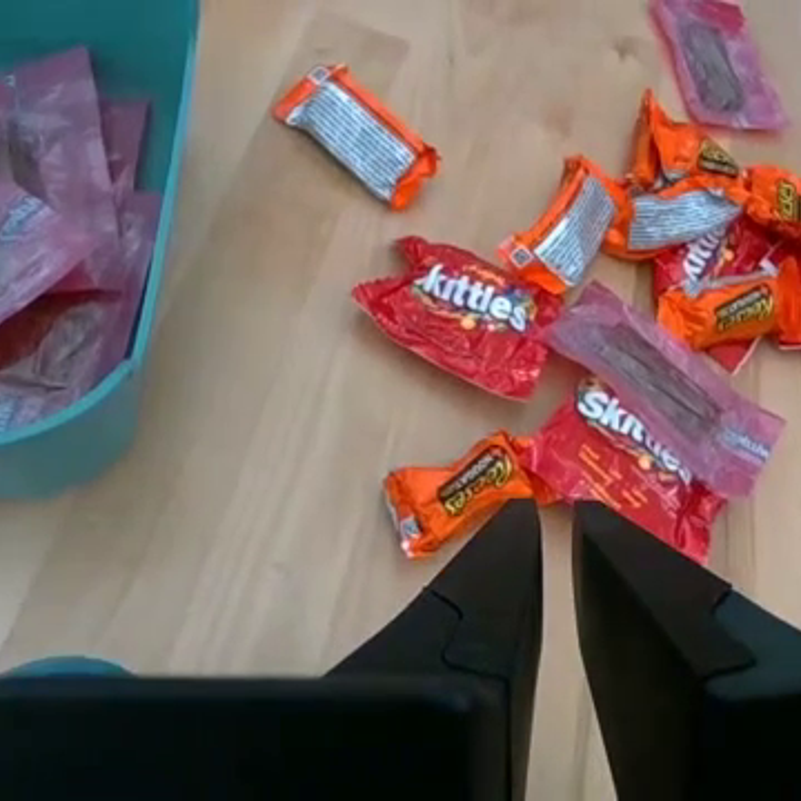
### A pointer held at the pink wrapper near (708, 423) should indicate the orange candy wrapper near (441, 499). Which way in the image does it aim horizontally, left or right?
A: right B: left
B: left

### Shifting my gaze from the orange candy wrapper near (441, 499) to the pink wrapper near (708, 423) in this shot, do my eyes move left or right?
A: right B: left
A: right

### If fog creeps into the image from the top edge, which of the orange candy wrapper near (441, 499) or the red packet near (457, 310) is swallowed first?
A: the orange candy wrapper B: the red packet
B: the red packet

